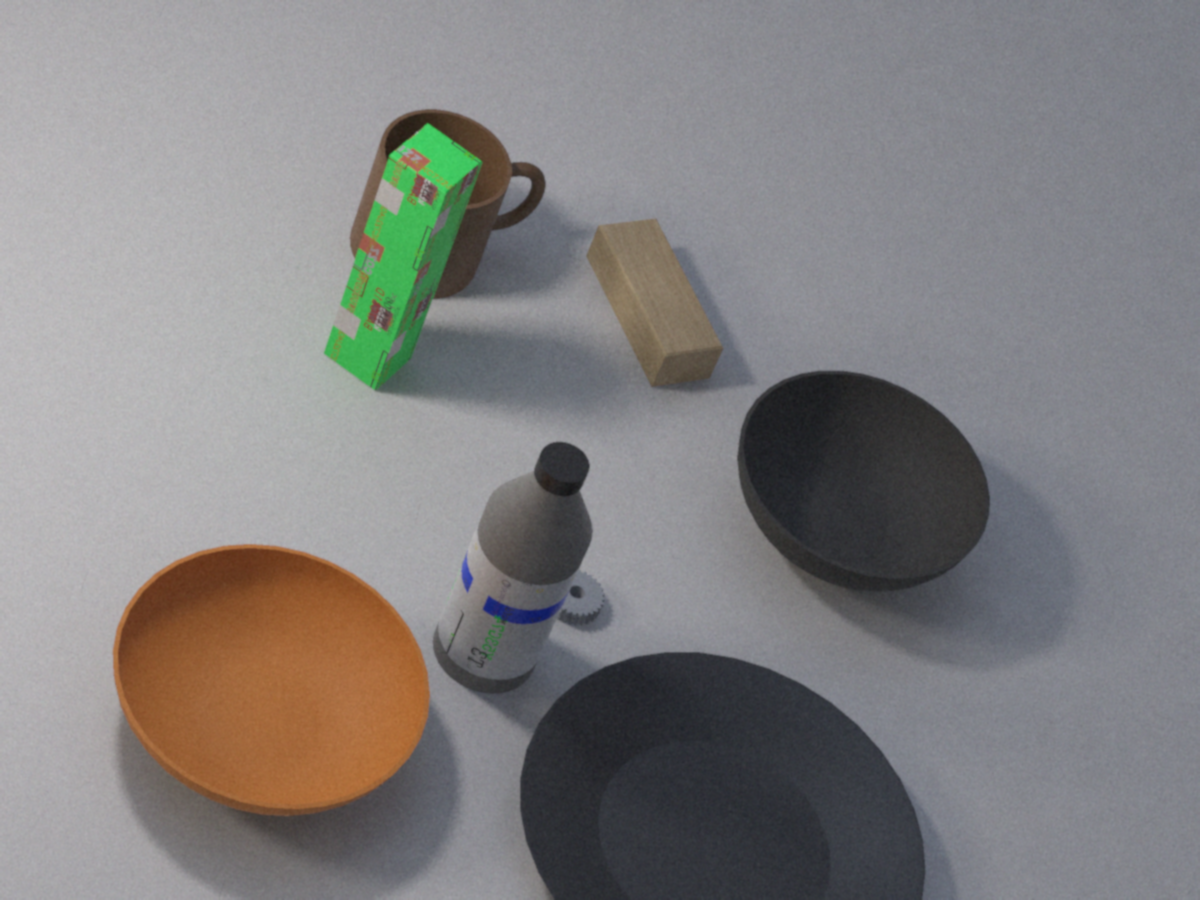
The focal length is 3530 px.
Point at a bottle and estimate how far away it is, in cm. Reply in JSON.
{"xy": [516, 574], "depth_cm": 205.9}
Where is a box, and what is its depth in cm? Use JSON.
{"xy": [402, 255], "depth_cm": 218.8}
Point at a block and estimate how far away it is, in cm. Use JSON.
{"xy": [654, 302], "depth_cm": 234.6}
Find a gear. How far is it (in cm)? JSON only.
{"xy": [584, 602], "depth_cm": 219.7}
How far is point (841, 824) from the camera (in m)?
2.148
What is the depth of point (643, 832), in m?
2.107
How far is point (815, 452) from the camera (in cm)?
233.3
